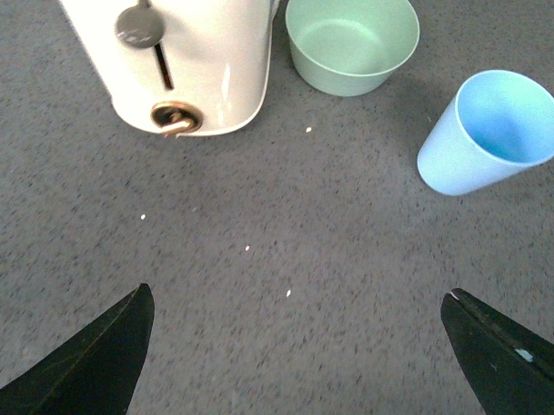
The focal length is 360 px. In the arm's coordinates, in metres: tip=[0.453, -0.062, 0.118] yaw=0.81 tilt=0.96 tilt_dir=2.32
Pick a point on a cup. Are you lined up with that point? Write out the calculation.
Cup: pixel (492, 133)
Going straight down, the gripper lands at: (247, 356)
Gap right in the picture ≈ 0.197 m
Gap up in the picture ≈ 0.175 m
Picture right, in the arm's axes = (cos(yaw), sin(yaw)) = (cos(0.81), sin(0.81)) = (0.689, 0.724)
Picture up, in the arm's axes = (-sin(yaw), cos(yaw)) = (-0.724, 0.689)
Move = gap right * picture right + gap up * picture up = 0.197 * (0.689, 0.724) + 0.175 * (-0.724, 0.689) = (0.009, 0.263) m
New position = tip + move = (0.453, -0.062) + (0.009, 0.263) = (0.462, 0.201) m
Distance to move = sqrt(0.009^2 + 0.263^2) = 0.263 m
Lined up (within 0.02 m)? 0.263 >= 0.02, so no
